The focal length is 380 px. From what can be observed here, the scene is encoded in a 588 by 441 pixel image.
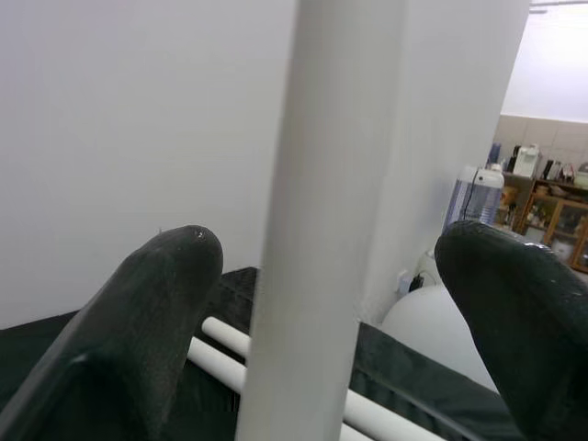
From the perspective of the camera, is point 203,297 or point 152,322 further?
point 203,297

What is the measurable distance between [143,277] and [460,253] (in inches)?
2.82

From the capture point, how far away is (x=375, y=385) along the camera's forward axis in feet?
1.671

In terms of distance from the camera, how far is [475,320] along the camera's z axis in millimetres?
83

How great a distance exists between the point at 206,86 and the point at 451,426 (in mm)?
574

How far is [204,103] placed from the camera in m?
0.571

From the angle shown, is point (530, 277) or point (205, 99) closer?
point (530, 277)

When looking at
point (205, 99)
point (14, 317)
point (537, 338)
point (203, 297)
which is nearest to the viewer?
point (537, 338)

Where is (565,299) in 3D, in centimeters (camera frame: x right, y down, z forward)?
(4.4, 1.3, 6.1)

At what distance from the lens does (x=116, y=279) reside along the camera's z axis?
6.8cm

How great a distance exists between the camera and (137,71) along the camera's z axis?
18.96 inches

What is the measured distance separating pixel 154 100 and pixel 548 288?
0.538 meters

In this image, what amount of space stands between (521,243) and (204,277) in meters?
0.070

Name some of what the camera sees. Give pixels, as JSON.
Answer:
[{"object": "white table leg", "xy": [318, 221]}]

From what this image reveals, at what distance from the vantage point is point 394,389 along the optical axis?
0.508 meters

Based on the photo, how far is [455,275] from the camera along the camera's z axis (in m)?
0.093

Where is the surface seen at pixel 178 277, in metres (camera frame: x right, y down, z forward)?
(-0.024, 0.012, 0.075)

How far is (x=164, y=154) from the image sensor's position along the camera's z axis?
54.7 cm
